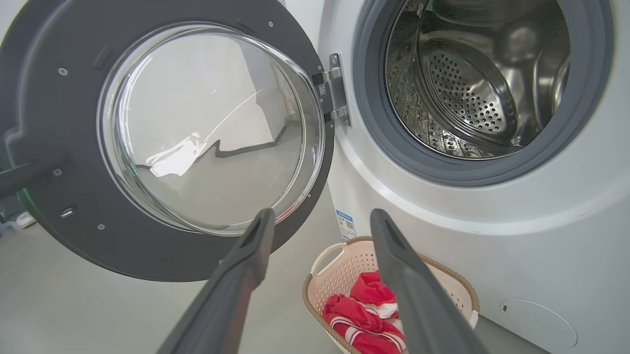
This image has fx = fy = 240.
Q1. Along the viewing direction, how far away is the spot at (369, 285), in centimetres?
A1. Approximately 47.4 centimetres.

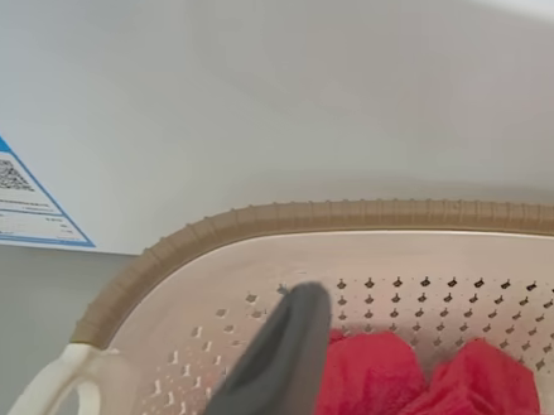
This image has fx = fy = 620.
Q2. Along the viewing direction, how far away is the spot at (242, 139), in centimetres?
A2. Approximately 23.9 centimetres.

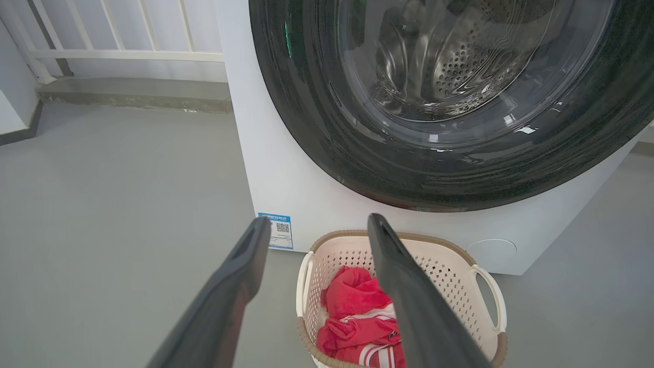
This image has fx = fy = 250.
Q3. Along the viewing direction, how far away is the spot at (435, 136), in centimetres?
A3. Approximately 37.2 centimetres.

